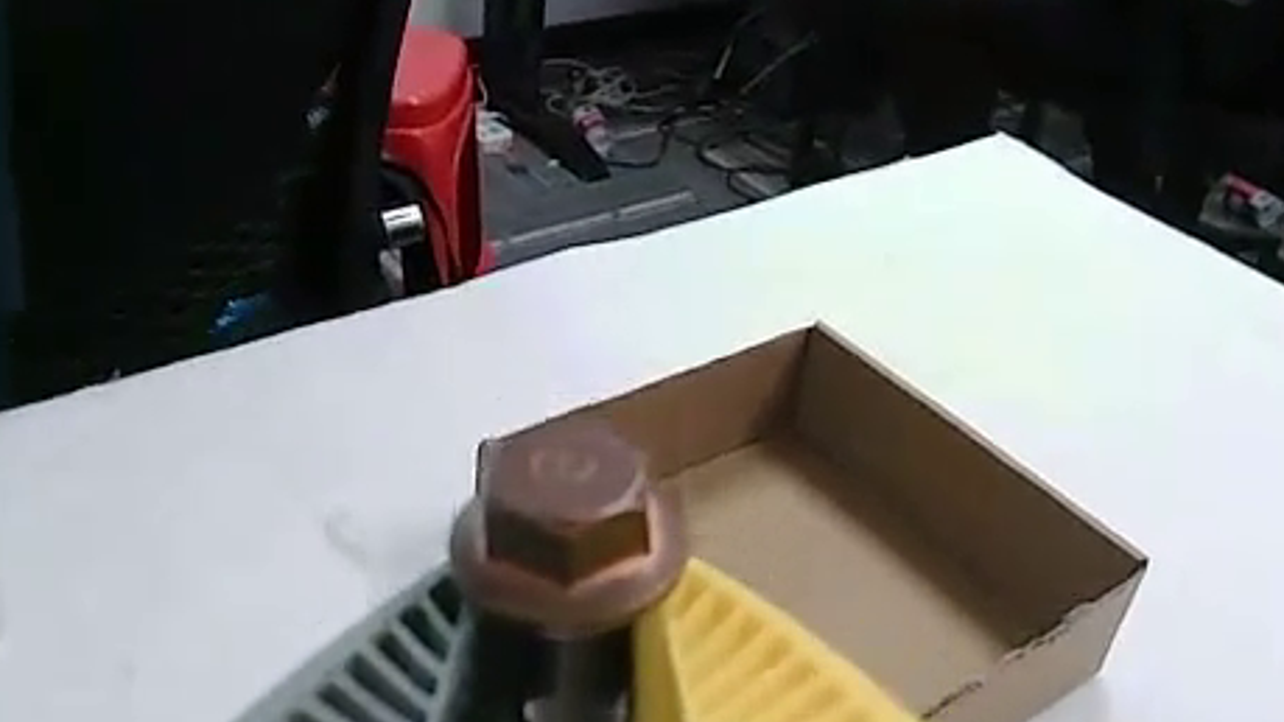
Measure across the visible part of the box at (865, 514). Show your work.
Physical size ≈ 16.5 cm
Endpoints: (680, 376), (1085, 679)
Apparent size = sqrt((1085 - 680)^2 + (679 - 376)^2) = 506 px
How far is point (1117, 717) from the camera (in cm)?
40.0
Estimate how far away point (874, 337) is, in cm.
57.5
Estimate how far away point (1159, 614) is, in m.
0.441
